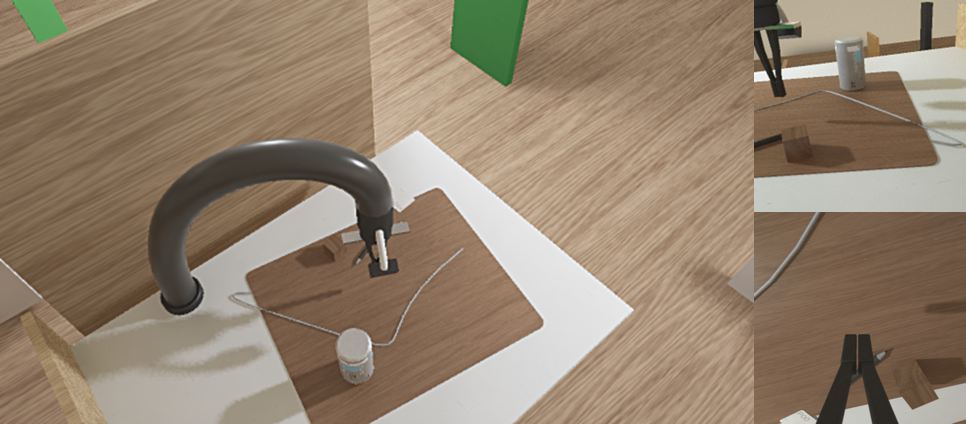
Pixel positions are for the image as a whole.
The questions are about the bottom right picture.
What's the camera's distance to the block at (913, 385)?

16.2 centimetres

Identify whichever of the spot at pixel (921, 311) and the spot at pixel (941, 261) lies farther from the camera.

the spot at pixel (921, 311)

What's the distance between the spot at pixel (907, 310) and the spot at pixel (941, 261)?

6.1 centimetres

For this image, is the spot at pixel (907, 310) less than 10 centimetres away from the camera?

no

